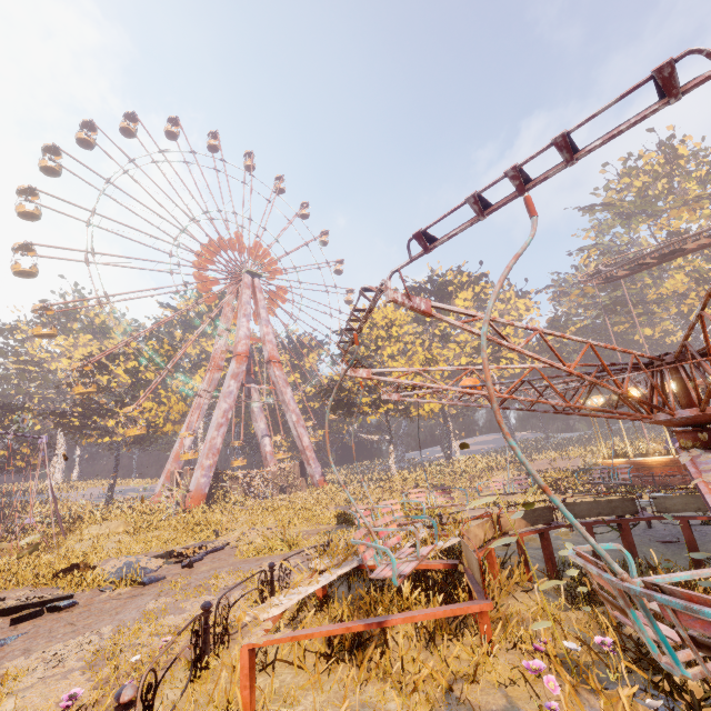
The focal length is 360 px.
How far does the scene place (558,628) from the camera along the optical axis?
4684 millimetres

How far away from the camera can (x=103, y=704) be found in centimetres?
400

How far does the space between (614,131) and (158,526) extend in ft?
82.6

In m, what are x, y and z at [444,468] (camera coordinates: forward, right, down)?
(46.16, 11.61, 14.64)

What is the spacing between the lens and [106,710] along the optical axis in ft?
12.8

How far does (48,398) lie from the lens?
6444cm

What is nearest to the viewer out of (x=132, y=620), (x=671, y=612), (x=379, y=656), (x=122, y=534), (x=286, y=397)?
(x=671, y=612)

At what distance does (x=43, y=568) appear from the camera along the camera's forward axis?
1280 cm

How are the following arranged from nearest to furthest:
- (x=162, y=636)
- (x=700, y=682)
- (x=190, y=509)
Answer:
(x=700, y=682) → (x=162, y=636) → (x=190, y=509)

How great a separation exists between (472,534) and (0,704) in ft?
21.4

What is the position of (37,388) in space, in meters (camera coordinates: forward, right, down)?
(60.56, -54.22, 5.58)

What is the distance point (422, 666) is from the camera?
4105mm

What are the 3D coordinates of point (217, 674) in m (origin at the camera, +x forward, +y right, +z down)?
(4.39, -1.71, 3.94)

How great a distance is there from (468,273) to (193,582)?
174ft

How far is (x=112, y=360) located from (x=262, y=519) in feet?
103

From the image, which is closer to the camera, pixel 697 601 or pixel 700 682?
pixel 697 601

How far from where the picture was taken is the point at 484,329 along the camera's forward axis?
2.07 m

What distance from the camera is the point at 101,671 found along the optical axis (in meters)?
4.68

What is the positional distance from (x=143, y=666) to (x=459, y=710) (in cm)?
410

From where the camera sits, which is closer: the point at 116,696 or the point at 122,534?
the point at 116,696

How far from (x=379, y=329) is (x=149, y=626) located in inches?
1337

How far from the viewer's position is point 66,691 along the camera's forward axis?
14.0 feet
